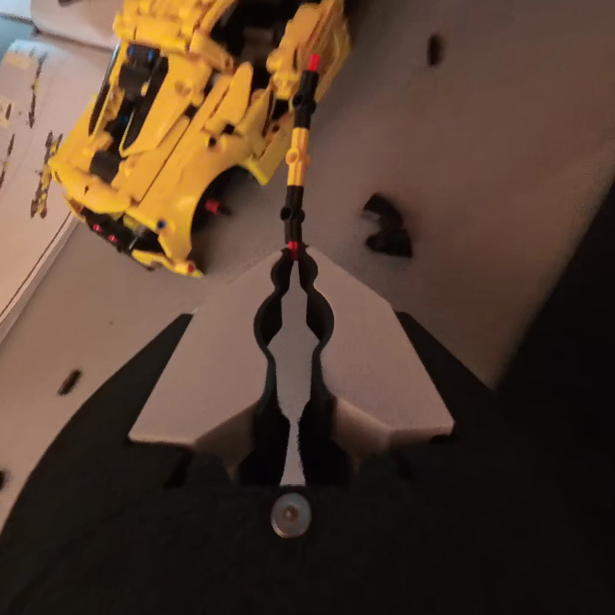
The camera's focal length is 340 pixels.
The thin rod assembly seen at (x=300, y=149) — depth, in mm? 134 mm
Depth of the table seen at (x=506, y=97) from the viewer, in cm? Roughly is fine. 16 cm
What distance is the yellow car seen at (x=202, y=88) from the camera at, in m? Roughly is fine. 0.16 m
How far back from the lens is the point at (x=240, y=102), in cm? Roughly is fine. 15 cm
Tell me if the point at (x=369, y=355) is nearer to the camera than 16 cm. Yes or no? yes
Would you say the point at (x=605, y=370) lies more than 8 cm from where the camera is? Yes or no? yes
